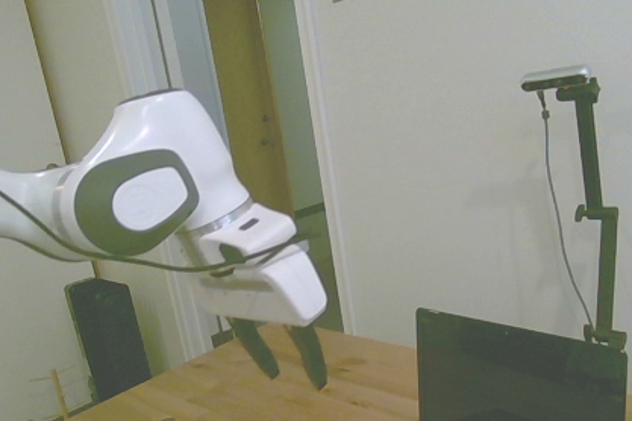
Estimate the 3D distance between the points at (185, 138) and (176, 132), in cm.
1.0
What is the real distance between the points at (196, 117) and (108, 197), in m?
0.12
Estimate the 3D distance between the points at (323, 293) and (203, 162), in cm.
17.3
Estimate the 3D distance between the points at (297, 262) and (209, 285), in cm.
14.9
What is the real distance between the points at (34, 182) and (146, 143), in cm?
12.7
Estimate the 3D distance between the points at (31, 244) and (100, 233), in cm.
12.9
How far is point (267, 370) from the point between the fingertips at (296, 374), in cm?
4.2
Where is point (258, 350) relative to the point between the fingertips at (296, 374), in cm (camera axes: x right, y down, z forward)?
-4.6, -2.7, 1.0
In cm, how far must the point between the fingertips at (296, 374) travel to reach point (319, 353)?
6.3
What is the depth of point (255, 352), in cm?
71.9
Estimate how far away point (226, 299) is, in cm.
67.7
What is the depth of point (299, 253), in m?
0.60
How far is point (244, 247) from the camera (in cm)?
56.9
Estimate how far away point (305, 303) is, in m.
0.59
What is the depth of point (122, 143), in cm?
53.3
